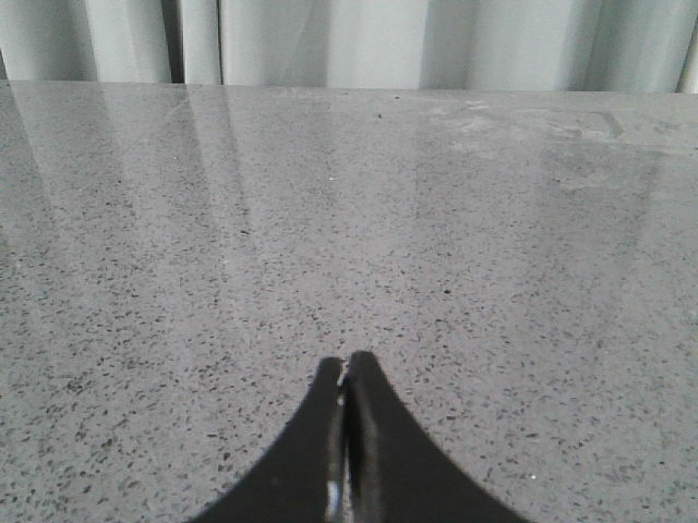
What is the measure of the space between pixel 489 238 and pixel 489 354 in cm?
10.6

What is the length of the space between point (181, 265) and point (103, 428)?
0.362ft

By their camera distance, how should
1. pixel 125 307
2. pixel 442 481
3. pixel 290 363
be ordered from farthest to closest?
pixel 125 307 → pixel 290 363 → pixel 442 481

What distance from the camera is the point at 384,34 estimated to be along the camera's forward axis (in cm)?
60.6

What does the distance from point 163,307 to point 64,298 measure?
0.050 meters

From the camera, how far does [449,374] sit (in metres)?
0.219

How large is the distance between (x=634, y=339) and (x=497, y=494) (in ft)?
0.363

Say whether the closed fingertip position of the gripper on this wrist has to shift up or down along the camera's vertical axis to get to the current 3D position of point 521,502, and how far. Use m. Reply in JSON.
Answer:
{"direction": "down", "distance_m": 0.048}

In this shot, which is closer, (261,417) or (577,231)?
(261,417)

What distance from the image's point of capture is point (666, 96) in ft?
2.004

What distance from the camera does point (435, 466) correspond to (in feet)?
0.238

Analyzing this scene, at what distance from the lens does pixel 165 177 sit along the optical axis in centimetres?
39.5

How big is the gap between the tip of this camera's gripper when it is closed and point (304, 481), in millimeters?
48

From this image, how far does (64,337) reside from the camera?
23.6 cm

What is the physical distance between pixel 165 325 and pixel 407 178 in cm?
21.9

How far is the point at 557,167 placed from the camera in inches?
16.59

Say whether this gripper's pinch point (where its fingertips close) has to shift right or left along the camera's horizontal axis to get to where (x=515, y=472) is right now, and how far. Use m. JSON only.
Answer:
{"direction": "right", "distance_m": 0.053}

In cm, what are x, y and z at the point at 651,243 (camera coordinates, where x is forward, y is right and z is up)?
(31.7, 17.9, 0.3)

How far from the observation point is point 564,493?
0.173 m

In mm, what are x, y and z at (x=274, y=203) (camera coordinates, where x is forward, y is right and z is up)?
(358, -47, 31)

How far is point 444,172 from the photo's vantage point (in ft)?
1.346

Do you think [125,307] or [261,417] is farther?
[125,307]

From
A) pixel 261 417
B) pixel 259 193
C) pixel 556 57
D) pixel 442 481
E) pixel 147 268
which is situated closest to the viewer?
pixel 442 481

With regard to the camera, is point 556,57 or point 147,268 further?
point 556,57

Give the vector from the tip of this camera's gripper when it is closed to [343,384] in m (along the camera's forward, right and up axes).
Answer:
(-0.019, -0.003, 0.007)

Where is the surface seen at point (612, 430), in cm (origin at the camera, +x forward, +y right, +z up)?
(19.5, 9.6, -6.6)

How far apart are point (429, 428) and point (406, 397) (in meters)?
0.017
